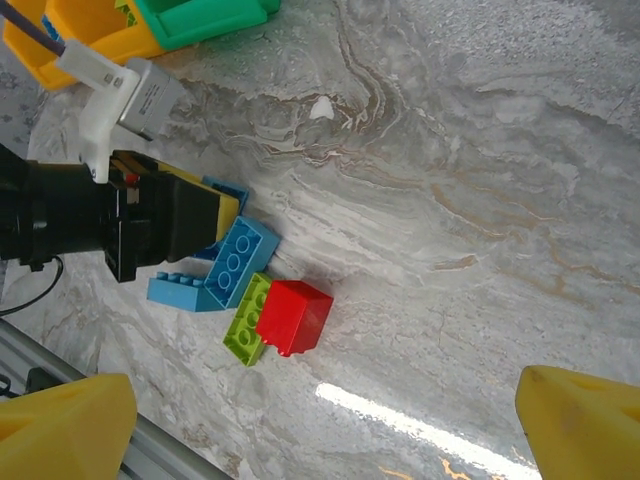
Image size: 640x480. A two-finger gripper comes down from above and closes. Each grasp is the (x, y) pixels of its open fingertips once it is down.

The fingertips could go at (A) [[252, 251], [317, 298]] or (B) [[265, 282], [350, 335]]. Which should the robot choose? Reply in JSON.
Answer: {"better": "B", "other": "finger_hits_object"}

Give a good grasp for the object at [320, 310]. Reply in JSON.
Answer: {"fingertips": [[287, 364], [318, 270]]}

